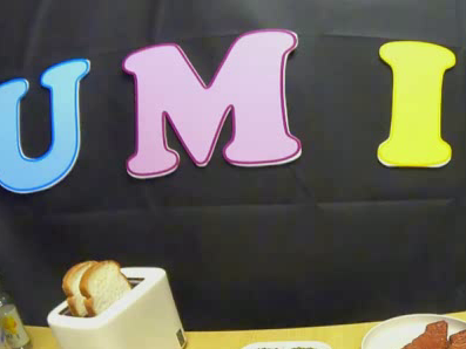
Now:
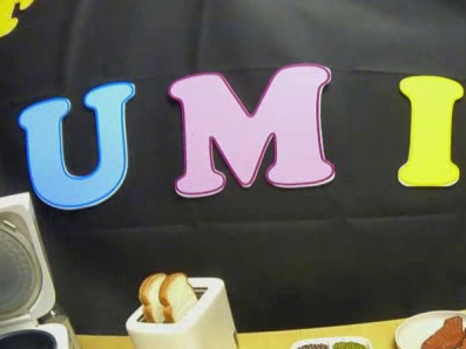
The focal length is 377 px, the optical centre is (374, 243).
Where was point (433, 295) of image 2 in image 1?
[423, 294]
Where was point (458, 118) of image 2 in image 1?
[449, 90]
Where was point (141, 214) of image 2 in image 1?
[95, 198]
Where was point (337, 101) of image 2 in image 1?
[305, 68]
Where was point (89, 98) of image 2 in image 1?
[46, 77]
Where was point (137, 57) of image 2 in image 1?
[96, 34]
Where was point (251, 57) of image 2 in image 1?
[212, 26]
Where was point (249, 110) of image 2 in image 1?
[206, 81]
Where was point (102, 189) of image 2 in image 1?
[55, 170]
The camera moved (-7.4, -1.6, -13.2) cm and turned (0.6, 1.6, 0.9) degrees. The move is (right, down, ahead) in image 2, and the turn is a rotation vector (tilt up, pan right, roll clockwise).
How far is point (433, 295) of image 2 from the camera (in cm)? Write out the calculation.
In image 1: (423, 294)
Lens distortion: too large to triangulate
Estimated depth ≈ 97.0 cm
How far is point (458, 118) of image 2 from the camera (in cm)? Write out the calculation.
In image 1: (449, 90)
Lens distortion: too large to triangulate
Estimated depth ≈ 87.4 cm
